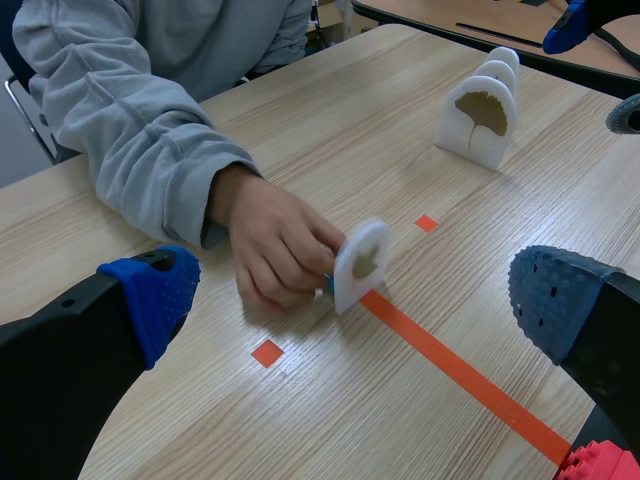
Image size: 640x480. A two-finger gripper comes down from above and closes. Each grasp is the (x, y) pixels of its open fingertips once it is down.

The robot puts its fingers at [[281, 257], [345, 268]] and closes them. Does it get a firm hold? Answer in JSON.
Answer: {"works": false, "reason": "finger_hits_object"}

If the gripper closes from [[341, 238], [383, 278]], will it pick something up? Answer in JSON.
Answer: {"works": true}

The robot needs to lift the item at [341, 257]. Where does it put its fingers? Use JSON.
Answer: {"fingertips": [[322, 282], [393, 235]]}

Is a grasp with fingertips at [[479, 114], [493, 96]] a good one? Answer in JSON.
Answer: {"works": true}

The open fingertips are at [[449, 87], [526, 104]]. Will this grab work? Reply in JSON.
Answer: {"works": false, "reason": "misses"}

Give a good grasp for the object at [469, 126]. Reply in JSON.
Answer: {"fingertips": [[444, 95], [523, 113]]}

